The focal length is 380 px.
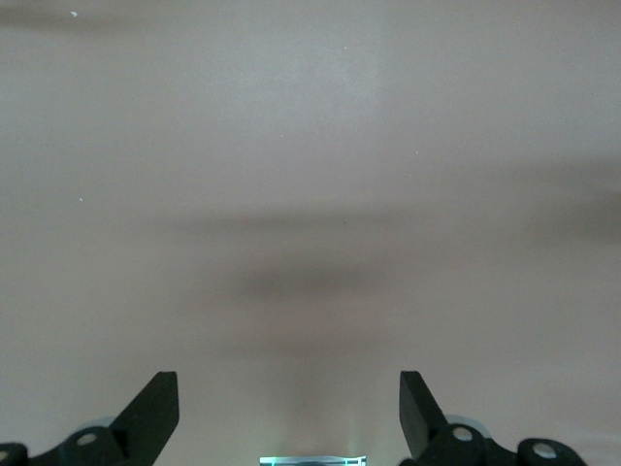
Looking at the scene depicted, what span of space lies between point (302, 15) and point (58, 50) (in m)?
0.326

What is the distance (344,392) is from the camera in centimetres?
66.0

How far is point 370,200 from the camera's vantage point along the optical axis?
56.3cm

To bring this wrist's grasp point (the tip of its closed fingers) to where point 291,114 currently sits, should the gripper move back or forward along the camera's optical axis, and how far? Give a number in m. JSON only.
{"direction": "forward", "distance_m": 0.360}

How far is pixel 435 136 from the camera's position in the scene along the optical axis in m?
0.538

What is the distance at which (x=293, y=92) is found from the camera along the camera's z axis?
51.6 cm

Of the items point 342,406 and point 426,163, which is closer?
point 426,163

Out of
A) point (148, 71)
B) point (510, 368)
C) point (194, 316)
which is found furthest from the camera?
point (510, 368)

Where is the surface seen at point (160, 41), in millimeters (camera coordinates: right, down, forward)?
(-202, -259, 493)

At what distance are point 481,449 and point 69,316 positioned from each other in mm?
674

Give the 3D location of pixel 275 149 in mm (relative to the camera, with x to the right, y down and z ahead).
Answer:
(-55, -126, 537)

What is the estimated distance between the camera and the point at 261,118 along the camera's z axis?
525 mm

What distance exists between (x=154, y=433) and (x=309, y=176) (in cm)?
45.2

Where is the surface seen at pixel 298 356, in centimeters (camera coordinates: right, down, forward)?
(-2.6, 20.2, 63.7)

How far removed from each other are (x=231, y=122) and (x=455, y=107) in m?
0.316

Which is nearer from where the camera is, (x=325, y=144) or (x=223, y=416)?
(x=325, y=144)

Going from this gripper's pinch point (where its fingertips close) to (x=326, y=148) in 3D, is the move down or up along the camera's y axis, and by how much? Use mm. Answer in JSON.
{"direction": "up", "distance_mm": 190}

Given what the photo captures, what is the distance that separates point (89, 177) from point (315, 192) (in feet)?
1.081

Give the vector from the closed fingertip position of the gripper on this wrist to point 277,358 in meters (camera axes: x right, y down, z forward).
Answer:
(-0.052, 0.143, 0.472)

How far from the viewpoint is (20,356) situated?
62.3 cm

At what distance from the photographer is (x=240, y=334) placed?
24.47 inches

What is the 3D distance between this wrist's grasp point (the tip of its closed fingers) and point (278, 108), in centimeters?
43.3

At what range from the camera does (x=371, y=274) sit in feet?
1.956

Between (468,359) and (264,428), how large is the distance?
1.254ft

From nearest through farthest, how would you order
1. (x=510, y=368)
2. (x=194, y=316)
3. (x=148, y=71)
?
(x=148, y=71)
(x=194, y=316)
(x=510, y=368)

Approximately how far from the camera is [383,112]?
1.728 ft
